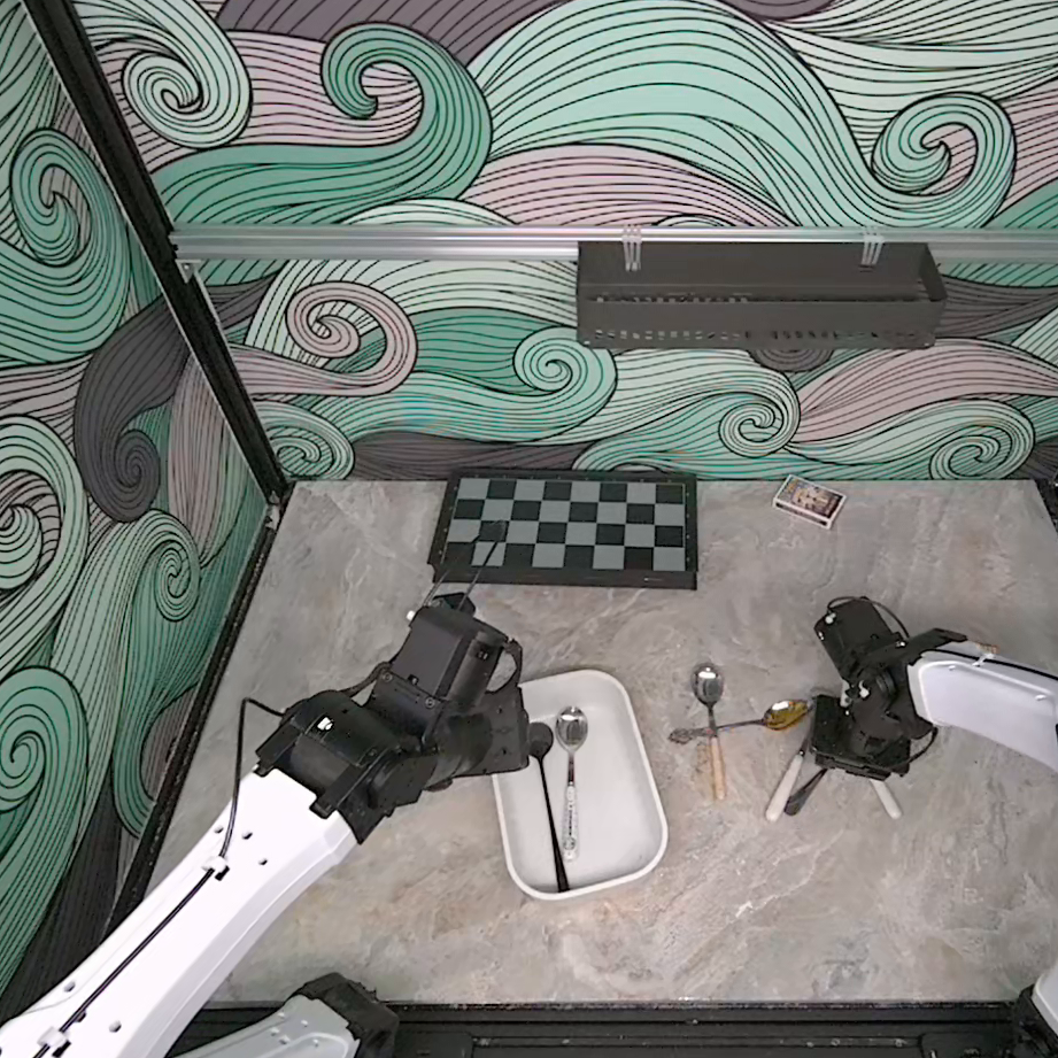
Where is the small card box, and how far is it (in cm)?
(819, 504), 119.9 cm
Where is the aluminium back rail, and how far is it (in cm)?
(684, 237), 95.4 cm
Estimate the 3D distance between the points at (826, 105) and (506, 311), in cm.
44.5
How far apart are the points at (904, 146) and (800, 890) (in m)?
0.80
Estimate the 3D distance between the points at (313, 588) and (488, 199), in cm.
55.1
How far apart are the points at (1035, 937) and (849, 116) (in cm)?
86.3
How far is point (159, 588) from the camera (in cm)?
98.5
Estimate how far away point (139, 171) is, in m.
0.91
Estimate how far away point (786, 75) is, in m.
0.85
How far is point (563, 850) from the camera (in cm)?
87.8
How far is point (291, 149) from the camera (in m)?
0.90
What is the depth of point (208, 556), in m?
1.11
